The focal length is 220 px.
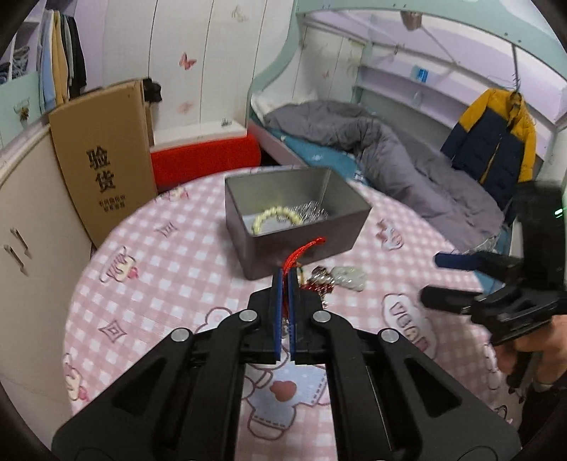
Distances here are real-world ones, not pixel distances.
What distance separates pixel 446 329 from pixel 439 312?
0.03 metres

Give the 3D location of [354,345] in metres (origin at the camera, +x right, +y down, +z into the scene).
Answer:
(0.023, 0.041, 0.061)

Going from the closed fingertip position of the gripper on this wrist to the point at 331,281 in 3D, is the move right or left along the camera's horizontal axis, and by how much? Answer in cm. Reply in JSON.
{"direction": "right", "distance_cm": 4.8}

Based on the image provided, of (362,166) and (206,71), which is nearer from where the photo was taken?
(362,166)

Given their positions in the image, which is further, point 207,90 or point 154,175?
point 207,90

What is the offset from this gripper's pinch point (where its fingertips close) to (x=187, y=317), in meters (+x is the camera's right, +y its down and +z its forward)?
(-0.090, 0.056, 0.041)

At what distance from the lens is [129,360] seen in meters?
0.12

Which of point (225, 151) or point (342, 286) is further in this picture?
point (225, 151)

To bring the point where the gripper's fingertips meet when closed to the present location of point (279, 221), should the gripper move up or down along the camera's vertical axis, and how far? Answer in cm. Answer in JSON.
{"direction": "up", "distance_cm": 3.2}

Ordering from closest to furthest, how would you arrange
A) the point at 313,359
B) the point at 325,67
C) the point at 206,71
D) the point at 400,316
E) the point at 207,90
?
the point at 313,359, the point at 400,316, the point at 206,71, the point at 207,90, the point at 325,67

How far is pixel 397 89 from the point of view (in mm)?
1516

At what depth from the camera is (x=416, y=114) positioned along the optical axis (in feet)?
4.83

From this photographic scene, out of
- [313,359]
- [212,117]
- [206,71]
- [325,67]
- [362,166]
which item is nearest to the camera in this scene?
[313,359]

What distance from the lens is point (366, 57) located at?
1.64 metres

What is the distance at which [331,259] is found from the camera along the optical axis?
0.25m

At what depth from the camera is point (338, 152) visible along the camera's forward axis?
48.23 inches

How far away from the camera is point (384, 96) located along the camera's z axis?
1.71 m

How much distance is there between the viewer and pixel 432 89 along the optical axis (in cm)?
123.9

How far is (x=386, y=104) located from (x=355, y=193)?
2.02 metres

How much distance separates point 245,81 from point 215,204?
152.9 cm

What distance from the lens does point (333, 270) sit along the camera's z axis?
0.766 ft

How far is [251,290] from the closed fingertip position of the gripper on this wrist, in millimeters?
91

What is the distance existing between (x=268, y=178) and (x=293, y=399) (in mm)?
230

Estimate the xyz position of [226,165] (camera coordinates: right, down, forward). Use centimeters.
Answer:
(-40.6, -36.7, 142.7)

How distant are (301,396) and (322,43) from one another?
211.4 centimetres

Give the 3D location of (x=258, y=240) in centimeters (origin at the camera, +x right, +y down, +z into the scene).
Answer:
(-2.2, 1.8, 17.8)

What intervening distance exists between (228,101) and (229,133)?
1.164 feet
